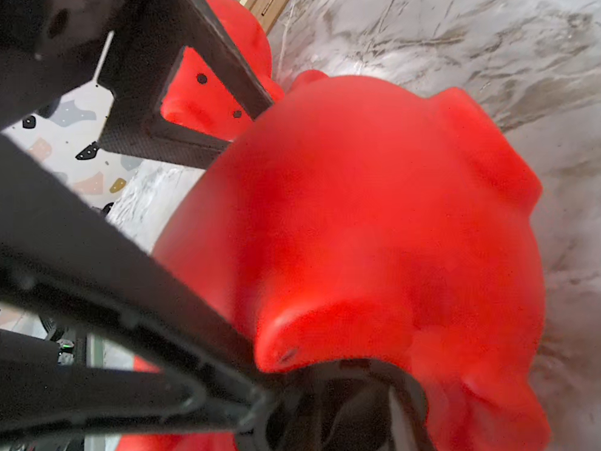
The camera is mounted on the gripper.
(1) Is the point at (549, 301) more in the foreground than the point at (103, 323)? Answer yes or no.
Solution: no
(2) Please tell me the depth of the point at (245, 377) as seen from the camera.
Solution: 77 mm
(3) Tell me the distance between the point at (549, 301) and the point at (245, 377).
Solution: 103 mm
